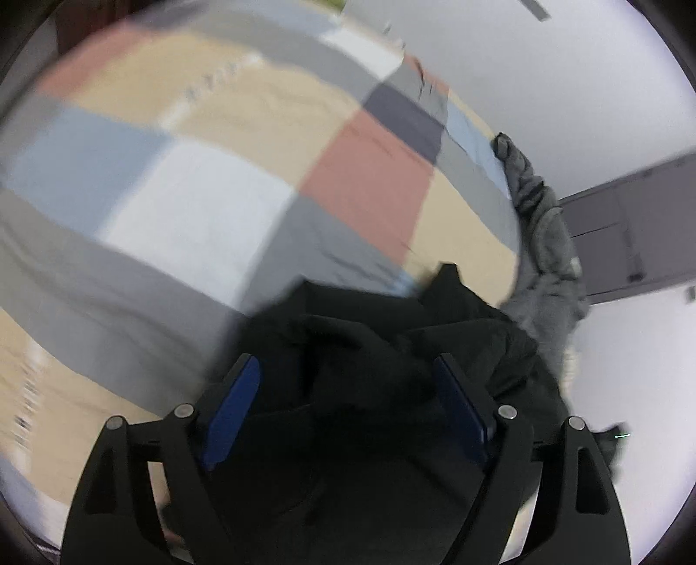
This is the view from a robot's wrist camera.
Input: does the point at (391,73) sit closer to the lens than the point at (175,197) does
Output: No.
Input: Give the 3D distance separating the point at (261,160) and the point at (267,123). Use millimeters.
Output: ~64 mm.
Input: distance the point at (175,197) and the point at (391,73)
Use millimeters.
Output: ~522 mm.
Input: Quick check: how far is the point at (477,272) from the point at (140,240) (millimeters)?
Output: ~520 mm.
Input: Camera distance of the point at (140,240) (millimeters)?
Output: ~212 mm.
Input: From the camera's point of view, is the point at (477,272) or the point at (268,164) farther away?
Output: The point at (477,272).
